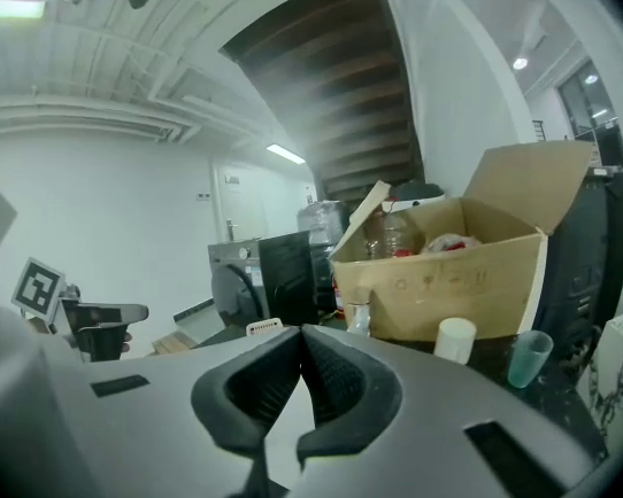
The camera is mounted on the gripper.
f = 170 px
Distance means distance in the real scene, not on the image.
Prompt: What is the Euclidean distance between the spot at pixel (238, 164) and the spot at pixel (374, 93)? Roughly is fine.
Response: 235 cm

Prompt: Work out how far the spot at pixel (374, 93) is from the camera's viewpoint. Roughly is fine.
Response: 117 cm

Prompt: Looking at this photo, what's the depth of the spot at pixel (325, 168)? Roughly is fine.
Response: 215 cm

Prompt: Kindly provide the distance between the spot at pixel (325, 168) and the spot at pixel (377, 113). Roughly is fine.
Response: 94 cm

